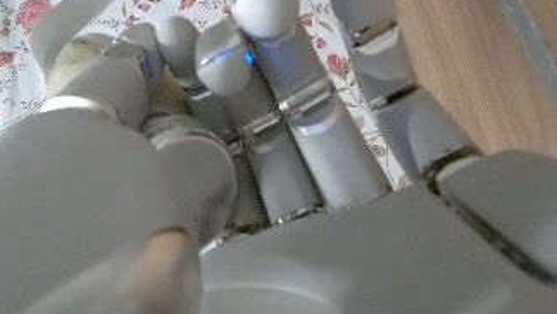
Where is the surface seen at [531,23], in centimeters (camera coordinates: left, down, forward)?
(-17.4, -8.8, 29.4)

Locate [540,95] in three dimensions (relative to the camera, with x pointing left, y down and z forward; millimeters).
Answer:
(-181, -42, 302)

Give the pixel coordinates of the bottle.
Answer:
(73,66)

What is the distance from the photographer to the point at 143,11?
2.252 feet

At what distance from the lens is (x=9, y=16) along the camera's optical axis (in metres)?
0.694

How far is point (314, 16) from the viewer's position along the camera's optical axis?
2.167ft

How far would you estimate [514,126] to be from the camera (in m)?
0.334

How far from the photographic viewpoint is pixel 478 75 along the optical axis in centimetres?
37.0

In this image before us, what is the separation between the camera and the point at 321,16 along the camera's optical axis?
660 mm

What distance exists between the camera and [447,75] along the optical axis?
1.392 feet

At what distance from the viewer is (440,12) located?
414 millimetres
